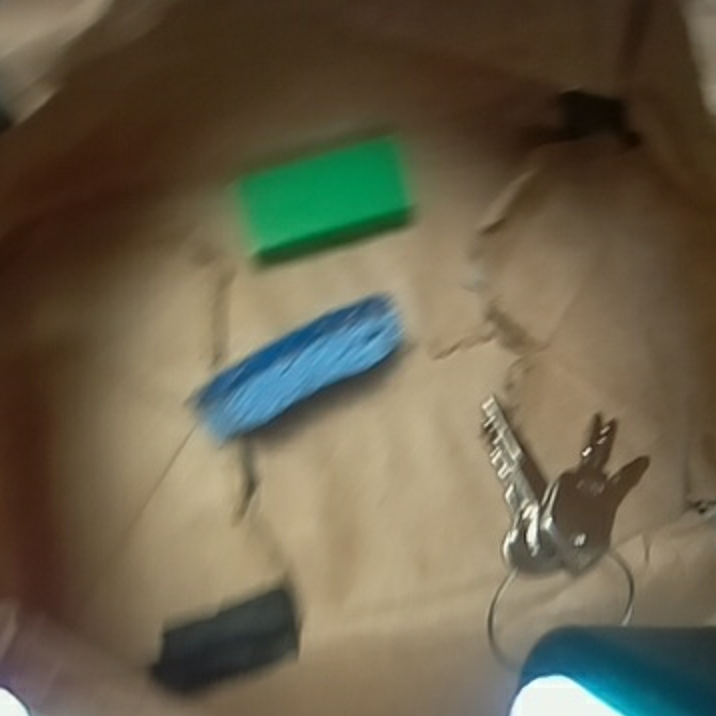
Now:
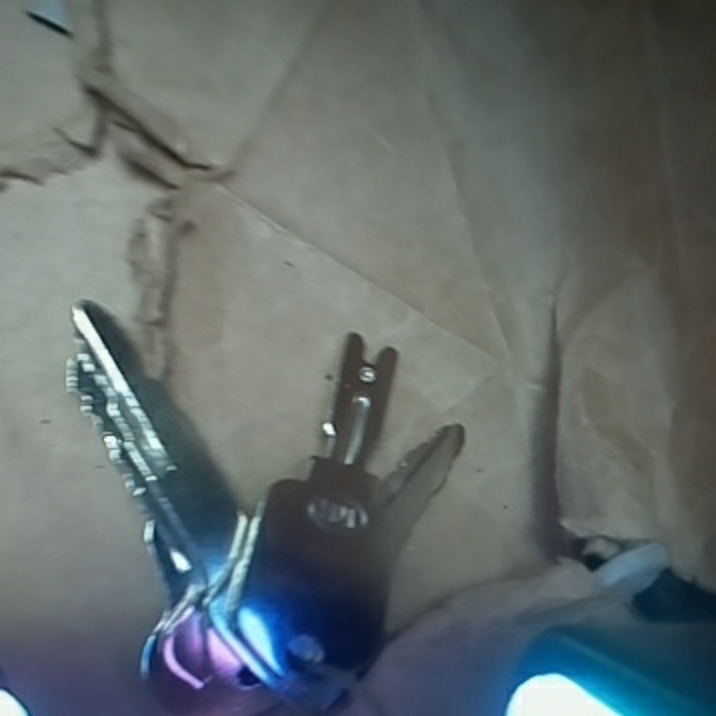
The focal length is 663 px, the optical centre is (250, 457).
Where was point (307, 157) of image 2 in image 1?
[578, 338]
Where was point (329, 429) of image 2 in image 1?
[585, 453]
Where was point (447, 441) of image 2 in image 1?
[640, 462]
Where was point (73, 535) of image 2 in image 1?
[474, 491]
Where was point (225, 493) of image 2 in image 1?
[541, 476]
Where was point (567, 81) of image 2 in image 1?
[699, 306]
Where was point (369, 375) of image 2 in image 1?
[604, 431]
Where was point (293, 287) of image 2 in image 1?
[571, 393]
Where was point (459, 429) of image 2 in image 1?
[646, 457]
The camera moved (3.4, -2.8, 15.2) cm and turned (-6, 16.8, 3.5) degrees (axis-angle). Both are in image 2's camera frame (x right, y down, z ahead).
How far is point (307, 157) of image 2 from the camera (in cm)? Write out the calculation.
Same point in image 1: (578, 338)
Lens distortion: too large to triangulate
Depth by eye ~ 10.1 cm
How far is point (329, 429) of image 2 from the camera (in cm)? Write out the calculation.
Same point in image 1: (585, 453)
Lens distortion: small
With the camera's turn undone = (585, 453) rotated by (6, -16.8, -3.5) degrees = (366, 373)
Disparity in y = 373 - 429 = -56 px
Pixels from centre = 373 - 457 = -84 px
Depth = (focal length * move down - pixels from centre * move ahead) / disparity = (663 * (-2.8) - (-84) * 15.2) / (-56) = (-1856.4 - (-1276.8)) / (-56) = -579.6 / (-56) = 10.3 cm
